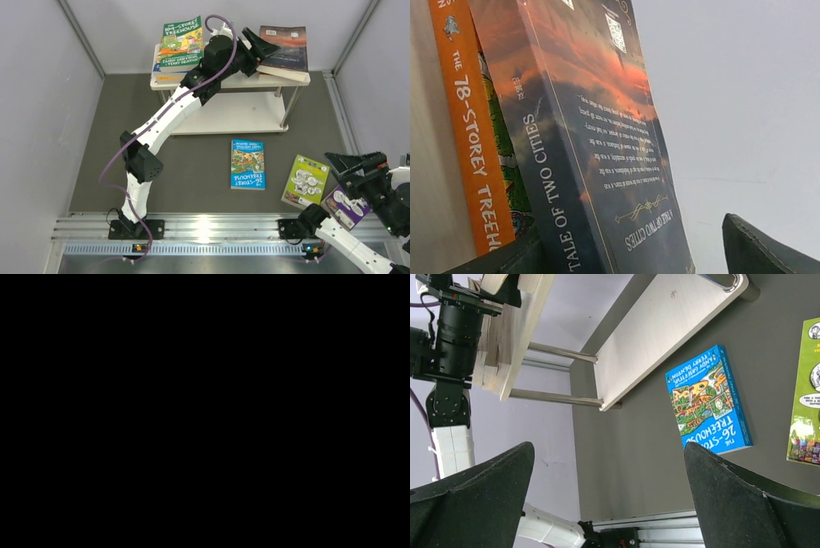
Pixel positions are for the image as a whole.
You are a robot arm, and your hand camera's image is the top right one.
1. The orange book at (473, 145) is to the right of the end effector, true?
nope
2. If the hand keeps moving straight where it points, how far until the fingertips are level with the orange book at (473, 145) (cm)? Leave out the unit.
1.5
